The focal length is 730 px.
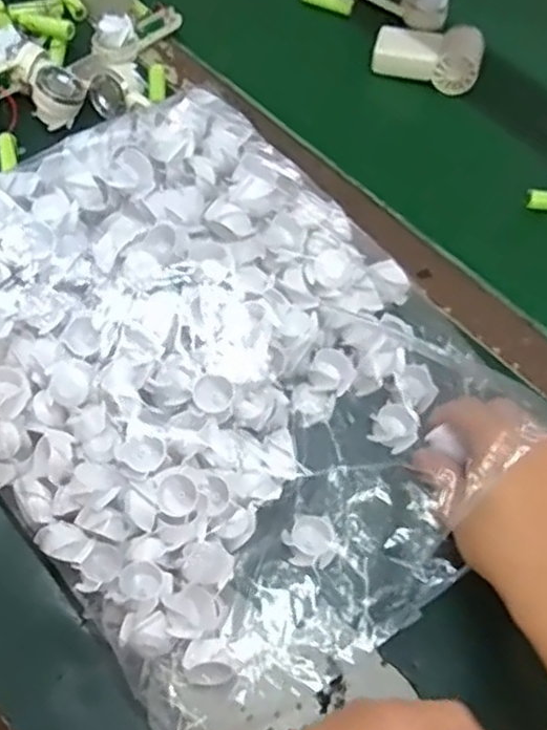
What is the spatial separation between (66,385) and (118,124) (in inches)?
7.94

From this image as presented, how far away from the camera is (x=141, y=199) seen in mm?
479

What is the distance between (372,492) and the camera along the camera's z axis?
18.13 inches

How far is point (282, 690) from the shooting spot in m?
0.396

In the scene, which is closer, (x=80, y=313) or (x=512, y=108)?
(x=80, y=313)

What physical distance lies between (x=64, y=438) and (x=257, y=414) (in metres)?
0.119

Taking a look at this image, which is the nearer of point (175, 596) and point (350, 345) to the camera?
point (175, 596)

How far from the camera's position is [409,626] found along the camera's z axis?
1.365 feet

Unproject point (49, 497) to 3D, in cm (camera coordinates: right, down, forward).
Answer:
(-13.1, 7.8, 41.2)

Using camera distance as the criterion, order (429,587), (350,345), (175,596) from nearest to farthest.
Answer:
(175,596) → (429,587) → (350,345)

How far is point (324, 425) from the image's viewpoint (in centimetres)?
47.8

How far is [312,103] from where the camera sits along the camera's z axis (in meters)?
0.793

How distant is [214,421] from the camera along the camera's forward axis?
42.5 cm

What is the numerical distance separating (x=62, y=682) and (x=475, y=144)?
625 millimetres

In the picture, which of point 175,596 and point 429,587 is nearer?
point 175,596

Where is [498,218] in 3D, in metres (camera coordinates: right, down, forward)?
(0.226, -0.146, 0.787)

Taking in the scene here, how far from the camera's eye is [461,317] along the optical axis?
55.4 centimetres

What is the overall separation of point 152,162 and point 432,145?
38.2 centimetres

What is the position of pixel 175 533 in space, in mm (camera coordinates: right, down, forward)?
(-56, 96, 406)

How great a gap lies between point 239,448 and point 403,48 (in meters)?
0.435

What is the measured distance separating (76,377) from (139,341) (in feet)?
0.157

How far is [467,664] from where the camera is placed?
1.399 ft

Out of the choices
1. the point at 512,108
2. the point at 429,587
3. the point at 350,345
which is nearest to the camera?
the point at 429,587
